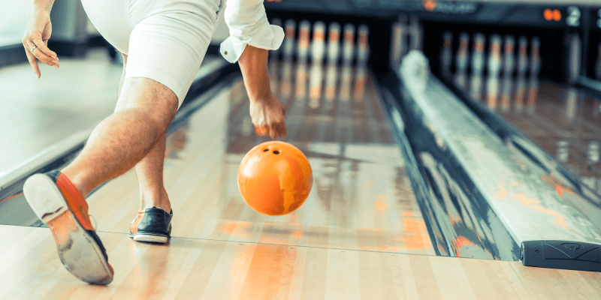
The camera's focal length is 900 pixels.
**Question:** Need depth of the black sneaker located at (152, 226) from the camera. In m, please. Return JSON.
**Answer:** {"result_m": 2.50}

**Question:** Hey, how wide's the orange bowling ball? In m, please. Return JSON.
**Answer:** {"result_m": 0.22}

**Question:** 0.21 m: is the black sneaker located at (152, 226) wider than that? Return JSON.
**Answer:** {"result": false}

